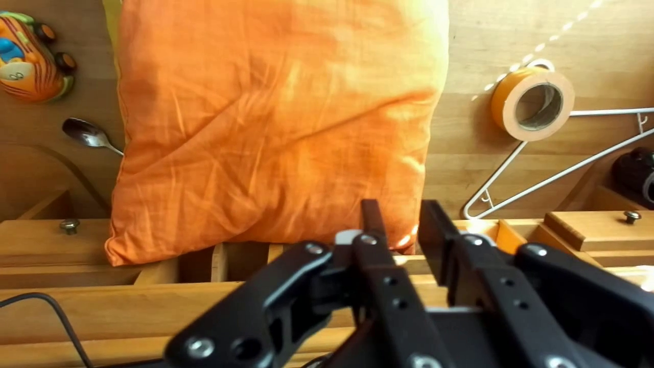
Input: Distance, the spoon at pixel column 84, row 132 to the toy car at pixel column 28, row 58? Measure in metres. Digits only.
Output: 0.122
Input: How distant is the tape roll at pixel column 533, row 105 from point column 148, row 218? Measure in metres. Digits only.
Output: 0.641
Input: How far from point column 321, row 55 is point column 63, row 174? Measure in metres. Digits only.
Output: 0.505
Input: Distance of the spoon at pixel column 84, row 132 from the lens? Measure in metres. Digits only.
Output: 0.589
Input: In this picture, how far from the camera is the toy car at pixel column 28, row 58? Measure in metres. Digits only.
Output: 0.508
